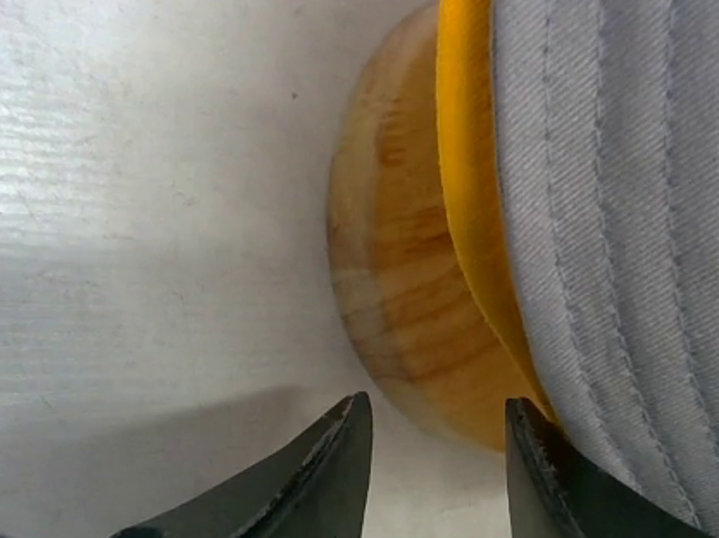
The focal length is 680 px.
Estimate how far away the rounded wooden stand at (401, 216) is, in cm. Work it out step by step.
Actual size ≈ 10.4 cm
Endpoints: (365, 68), (455, 433)
Size in pixels = √((455 − 365)² + (433 − 68)²) = 376 px
Distance from the camera = focal length × actual size ÷ size in pixels = 680 × 10.4 ÷ 376 = 18.8 cm
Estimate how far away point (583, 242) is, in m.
0.103
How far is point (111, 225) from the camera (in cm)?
14.8
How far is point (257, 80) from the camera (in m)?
0.168
